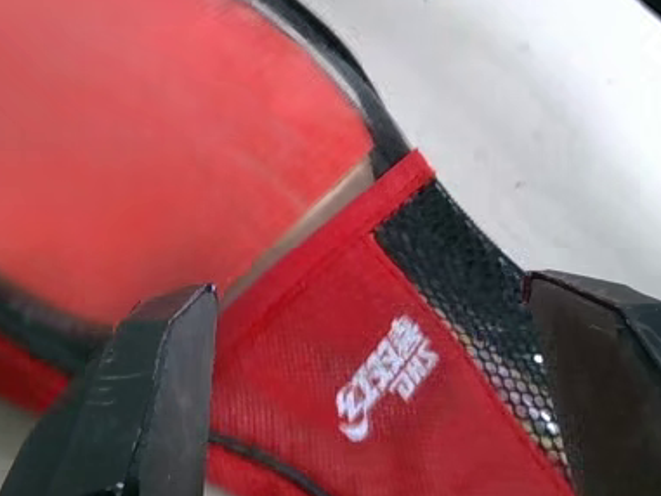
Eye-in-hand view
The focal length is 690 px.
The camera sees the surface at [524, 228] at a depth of 28.6 centimetres.
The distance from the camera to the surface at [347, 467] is 15.5 centimetres.
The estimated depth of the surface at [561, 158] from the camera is 33.8 centimetres.
